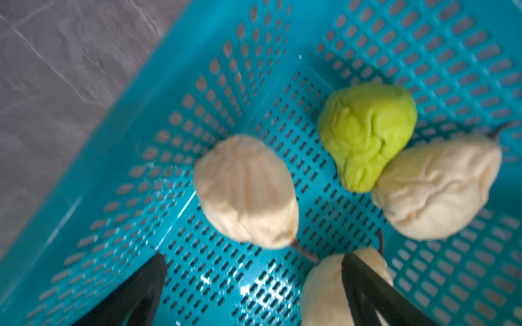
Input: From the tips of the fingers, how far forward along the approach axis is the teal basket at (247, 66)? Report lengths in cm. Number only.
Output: 6.7
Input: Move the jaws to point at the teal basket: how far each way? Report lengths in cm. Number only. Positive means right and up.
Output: -0.5, 8.6
